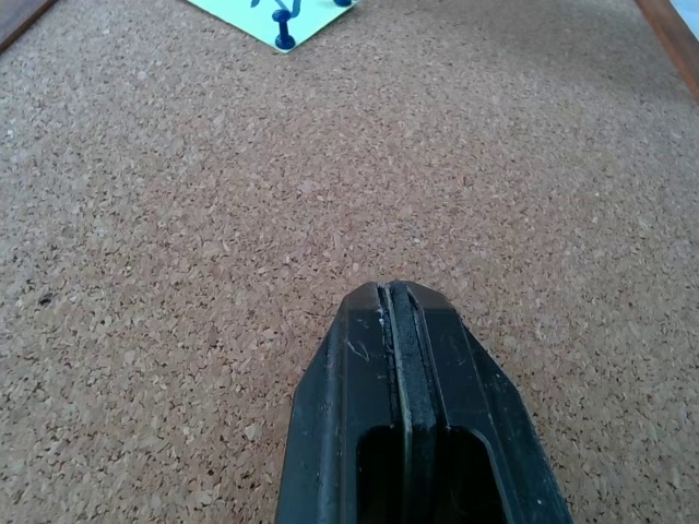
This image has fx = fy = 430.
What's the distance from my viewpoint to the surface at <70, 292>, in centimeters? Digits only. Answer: 10.1
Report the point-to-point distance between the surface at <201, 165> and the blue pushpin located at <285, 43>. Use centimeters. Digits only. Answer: 6.9
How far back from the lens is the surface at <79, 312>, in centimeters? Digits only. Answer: 9.8
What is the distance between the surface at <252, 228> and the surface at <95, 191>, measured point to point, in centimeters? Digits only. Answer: 4.5
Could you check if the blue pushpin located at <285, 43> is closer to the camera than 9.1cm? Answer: Nope.
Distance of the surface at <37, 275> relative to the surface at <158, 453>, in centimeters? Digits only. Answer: 5.4
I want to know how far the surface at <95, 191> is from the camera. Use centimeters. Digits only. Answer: 11.7
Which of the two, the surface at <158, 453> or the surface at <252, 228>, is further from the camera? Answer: surface at <252, 228>
